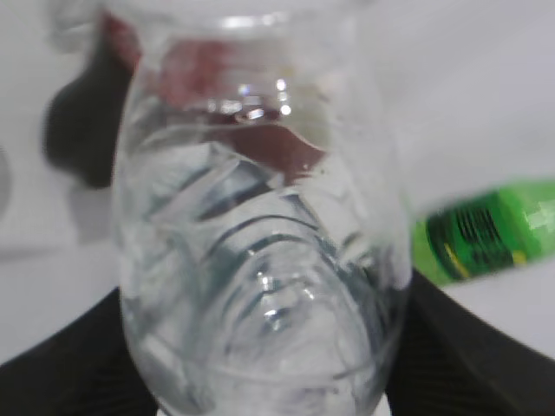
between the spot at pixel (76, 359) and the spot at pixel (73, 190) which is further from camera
spot at pixel (73, 190)

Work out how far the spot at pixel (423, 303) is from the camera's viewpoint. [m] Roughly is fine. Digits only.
0.09

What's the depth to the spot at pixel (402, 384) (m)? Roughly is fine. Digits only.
0.09

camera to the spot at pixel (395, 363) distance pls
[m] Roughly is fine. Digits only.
0.10

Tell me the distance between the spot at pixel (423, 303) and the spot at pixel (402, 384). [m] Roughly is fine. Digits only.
0.02

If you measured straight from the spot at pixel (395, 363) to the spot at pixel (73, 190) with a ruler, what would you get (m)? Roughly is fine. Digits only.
0.19

